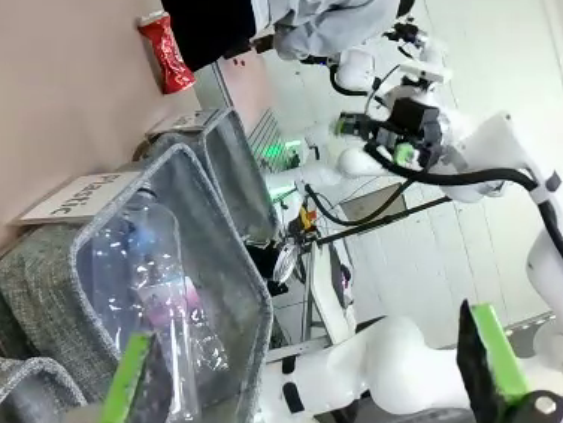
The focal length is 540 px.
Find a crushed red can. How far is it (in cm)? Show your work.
Location: (156, 24)
Opposite edges: (151, 13), (181, 90)
Size in pixels = √((181 - 151)² + (90 - 13)²) = 83 px
Actual size ≈ 12.6 cm
Distance from the camera = focal length · actual size / size in pixels = 540 · 12.6 / 83 = 82.0 cm
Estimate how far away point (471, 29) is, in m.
3.103
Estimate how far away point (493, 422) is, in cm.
10.3
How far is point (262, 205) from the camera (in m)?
0.920
